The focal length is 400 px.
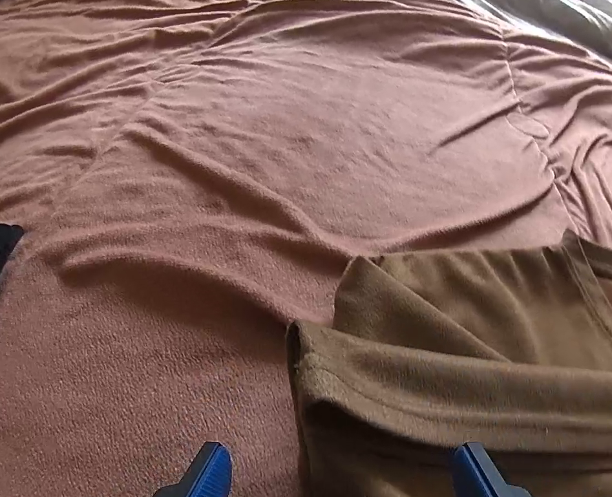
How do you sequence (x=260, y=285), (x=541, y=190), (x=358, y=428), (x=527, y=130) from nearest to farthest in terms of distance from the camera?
(x=358, y=428), (x=260, y=285), (x=541, y=190), (x=527, y=130)

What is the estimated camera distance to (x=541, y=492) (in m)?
0.134

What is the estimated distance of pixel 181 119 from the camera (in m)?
0.327

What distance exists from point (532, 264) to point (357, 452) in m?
0.171

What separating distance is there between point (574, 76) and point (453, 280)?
55.2 centimetres

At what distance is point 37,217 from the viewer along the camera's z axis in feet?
0.792

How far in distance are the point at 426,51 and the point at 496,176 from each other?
10.29 inches

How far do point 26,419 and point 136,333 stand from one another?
0.247ft

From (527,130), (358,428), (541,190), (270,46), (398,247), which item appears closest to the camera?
(358,428)

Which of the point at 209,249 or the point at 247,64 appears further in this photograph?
the point at 247,64

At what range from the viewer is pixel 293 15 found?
49.4cm

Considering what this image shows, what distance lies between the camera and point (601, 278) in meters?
0.236

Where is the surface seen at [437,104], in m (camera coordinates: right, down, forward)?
(0.135, -0.161, 0.392)

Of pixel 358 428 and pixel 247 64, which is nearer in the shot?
pixel 358 428

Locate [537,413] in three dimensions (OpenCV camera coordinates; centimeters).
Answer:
(10.3, 6.9, 14.4)

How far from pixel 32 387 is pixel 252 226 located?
15.4cm

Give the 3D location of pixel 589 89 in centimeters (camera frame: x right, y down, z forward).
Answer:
(42.6, -28.4, 47.8)

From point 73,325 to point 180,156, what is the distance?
15.0 cm

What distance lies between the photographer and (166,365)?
17.5cm

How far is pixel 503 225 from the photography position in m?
0.265

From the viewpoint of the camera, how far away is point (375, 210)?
0.854ft

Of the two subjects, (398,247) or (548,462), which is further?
(398,247)

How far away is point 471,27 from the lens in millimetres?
517
